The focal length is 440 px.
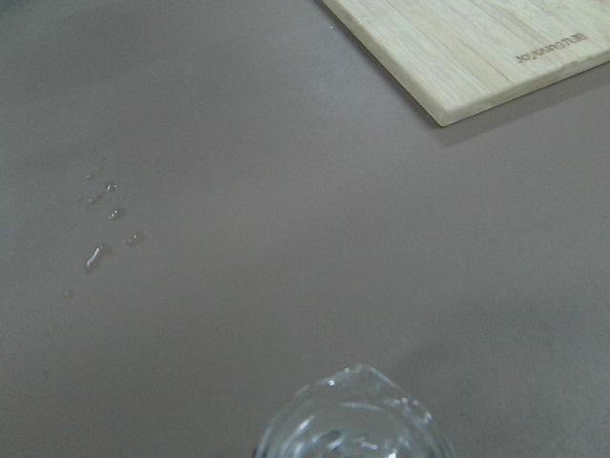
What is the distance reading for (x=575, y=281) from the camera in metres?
0.27

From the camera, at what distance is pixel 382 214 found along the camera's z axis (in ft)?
1.01

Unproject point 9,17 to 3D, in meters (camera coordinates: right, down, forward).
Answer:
(-0.352, -0.249, 0.518)

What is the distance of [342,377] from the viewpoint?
9.71 inches

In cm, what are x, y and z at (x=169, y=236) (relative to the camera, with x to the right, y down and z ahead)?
(-9.8, 0.6, 31.4)

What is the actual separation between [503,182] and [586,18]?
201 millimetres

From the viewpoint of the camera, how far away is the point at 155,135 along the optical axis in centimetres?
37.5

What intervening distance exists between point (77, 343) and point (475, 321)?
24.2 centimetres

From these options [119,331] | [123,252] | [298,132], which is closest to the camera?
[119,331]

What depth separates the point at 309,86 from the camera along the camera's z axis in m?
0.40

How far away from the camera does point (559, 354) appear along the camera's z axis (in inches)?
9.61

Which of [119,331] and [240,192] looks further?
[240,192]

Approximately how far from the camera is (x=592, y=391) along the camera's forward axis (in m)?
0.23

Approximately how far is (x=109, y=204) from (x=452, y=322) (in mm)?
258

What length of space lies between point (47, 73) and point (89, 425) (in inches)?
14.12

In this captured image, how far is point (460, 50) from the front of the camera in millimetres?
379

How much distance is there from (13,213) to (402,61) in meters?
0.34

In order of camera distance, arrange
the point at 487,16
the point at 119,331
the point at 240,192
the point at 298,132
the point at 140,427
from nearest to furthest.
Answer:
1. the point at 140,427
2. the point at 119,331
3. the point at 240,192
4. the point at 298,132
5. the point at 487,16

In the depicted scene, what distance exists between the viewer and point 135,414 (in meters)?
0.25

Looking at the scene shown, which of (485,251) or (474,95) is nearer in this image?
(485,251)

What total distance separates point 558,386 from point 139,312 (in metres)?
0.25

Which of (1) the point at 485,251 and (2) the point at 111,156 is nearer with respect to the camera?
(1) the point at 485,251

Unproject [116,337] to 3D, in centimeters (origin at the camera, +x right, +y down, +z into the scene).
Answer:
(-11.7, 6.8, 27.3)
